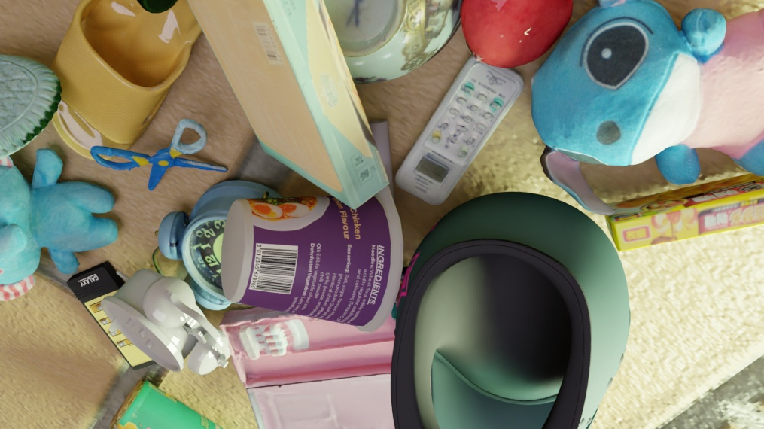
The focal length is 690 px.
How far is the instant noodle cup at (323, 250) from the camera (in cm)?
57.2
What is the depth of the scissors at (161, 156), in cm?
63.2
